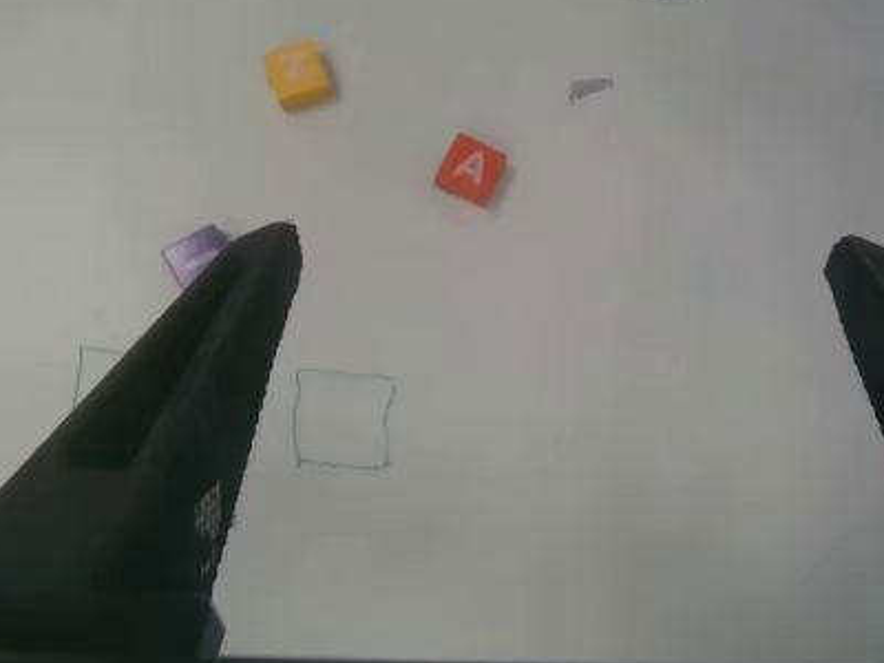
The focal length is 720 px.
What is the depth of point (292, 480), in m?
0.366
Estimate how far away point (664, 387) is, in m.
0.396
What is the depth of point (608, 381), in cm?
39.4
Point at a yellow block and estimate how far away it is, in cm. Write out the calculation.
Pixel: (299, 76)
Endpoints: (287, 44), (309, 104)
Size in the image = sqrt((309 - 287)^2 + (104 - 44)^2) = 64 px
Physical size ≈ 3.5 cm
Depth = focal length * physical size / size in the image = 720 * 3.5 / 64 = 39.4 cm
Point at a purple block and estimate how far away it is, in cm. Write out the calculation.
Pixel: (191, 250)
Endpoints: (173, 270), (224, 235)
Size in the image = sqrt((224 - 173)^2 + (270 - 235)^2) = 62 px
Physical size ≈ 3.1 cm
Depth = focal length * physical size / size in the image = 720 * 3.1 / 62 = 36.0 cm
